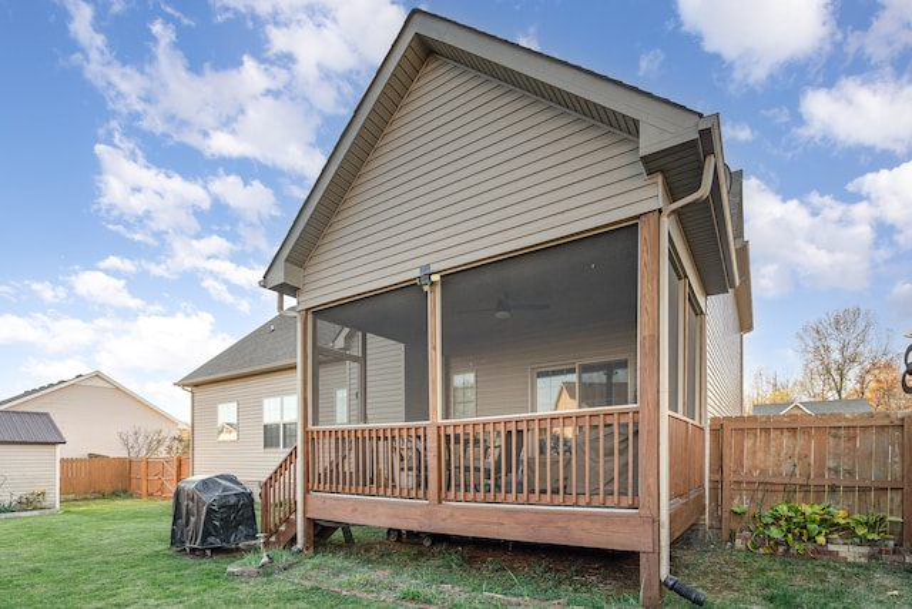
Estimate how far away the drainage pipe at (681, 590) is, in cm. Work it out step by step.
Endpoints: (663, 578), (705, 602)
Physical size ≈ 37.2 cm
Apparent size = √((705 - 663)² + (602 - 578)²) = 48 px
Focal length ≈ 570 px
Distance from the camera = focal length · physical size / apparent size = 570 · 37.2 / 48 = 441.8 cm
